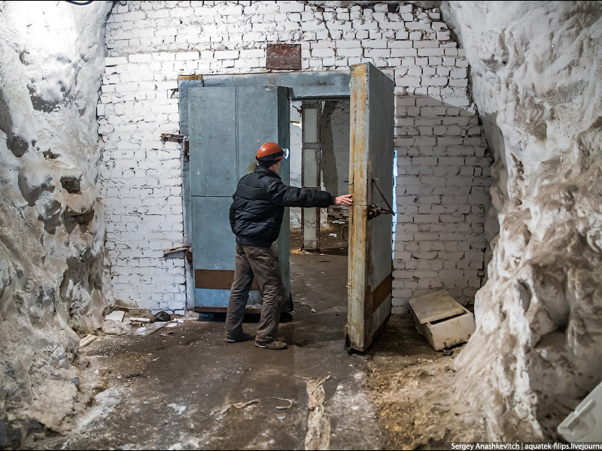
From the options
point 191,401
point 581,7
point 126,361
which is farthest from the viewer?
point 126,361

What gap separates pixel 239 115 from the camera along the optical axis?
13.1 ft

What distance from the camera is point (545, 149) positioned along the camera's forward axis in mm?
2743

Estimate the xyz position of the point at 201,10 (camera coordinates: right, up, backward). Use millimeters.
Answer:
(-931, 2017, -4116)

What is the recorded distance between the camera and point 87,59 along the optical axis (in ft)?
13.2

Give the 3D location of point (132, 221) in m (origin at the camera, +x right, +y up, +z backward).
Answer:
(-1.67, 0.04, -4.36)

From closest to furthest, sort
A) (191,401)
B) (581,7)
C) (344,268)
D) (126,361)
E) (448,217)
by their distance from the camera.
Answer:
(581,7)
(191,401)
(126,361)
(448,217)
(344,268)

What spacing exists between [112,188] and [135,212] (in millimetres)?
328

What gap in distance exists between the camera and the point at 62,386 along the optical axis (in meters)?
2.84

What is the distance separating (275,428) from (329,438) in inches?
13.0

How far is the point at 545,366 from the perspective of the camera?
6.86 feet

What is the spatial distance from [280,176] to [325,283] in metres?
2.12

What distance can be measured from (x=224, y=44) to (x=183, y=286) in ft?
7.79

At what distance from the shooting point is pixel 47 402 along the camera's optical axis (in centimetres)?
267

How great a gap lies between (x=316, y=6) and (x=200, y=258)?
2.60 metres

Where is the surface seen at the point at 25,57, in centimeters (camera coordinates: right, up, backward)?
(-208, 127, -336)

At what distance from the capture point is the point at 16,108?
313 cm

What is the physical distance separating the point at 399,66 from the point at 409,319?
2.38 m

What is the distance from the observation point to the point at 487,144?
3986mm

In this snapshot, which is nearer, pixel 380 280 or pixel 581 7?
pixel 581 7

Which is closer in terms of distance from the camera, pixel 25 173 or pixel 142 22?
pixel 25 173

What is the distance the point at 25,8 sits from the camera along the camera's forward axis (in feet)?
10.5

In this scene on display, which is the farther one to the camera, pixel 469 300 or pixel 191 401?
pixel 469 300
